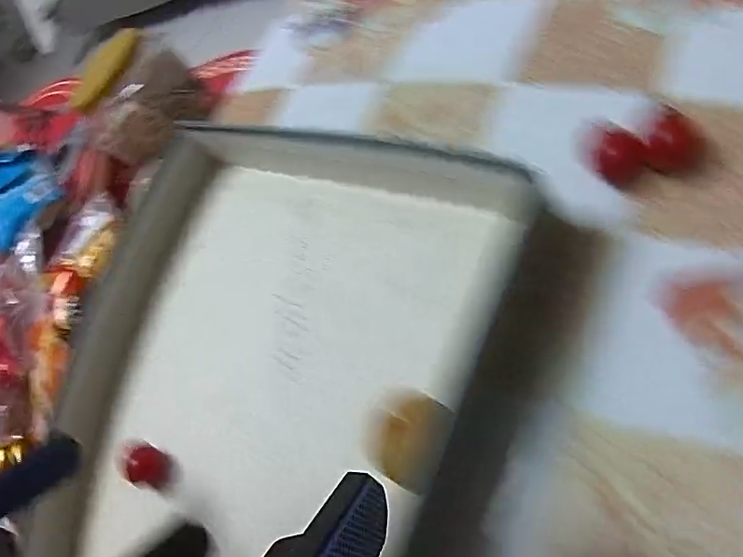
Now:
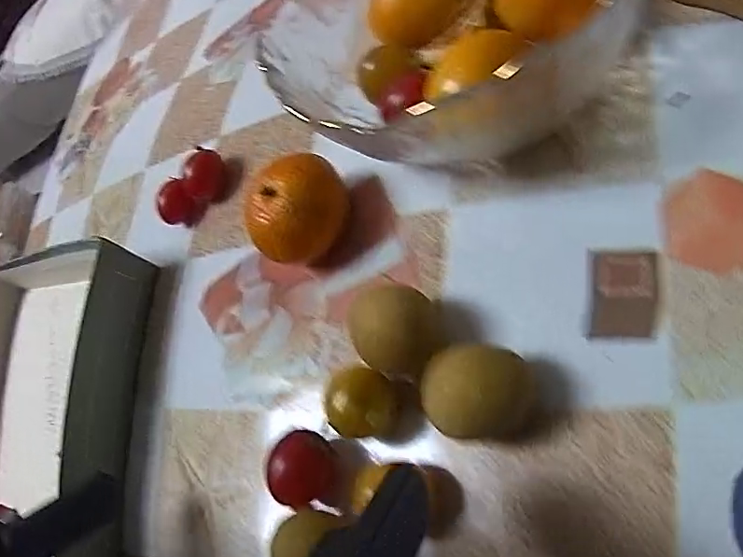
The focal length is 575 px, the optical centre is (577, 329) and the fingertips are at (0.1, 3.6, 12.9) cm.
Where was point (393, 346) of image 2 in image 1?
out of view
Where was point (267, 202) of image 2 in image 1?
out of view
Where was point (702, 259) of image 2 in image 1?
out of view
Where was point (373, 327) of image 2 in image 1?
out of view
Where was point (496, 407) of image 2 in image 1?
out of view
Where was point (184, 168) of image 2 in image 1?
[643, 120]
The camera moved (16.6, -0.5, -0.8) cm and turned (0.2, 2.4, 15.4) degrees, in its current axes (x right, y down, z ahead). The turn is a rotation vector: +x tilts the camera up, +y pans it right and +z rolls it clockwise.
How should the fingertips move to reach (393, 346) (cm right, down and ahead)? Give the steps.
In image 1: out of view, so can't triangulate
Depth by eye ≈ 14.3 cm
Right of the camera ≈ -4.8 cm
Down from the camera ≈ 0.4 cm
From the fingertips = (right, down, depth) - fingertips = (-4.8, 0.4, 14.3) - (0.1, 3.6, 12.9) = (-4.9, -3.2, 1.4) cm
If I closed now, would that point be between the fingertips? no
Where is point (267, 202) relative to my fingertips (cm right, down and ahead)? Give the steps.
In image 1: out of view, so can't triangulate
Depth by eye ≈ 15.9 cm
Right of the camera ≈ -9.8 cm
Down from the camera ≈ -4.0 cm
From the fingertips = (right, down, depth) - fingertips = (-9.8, -4.0, 15.9) - (0.1, 3.6, 12.9) = (-9.9, -7.6, 3.0) cm
If I closed now, would that point be between the fingertips? no
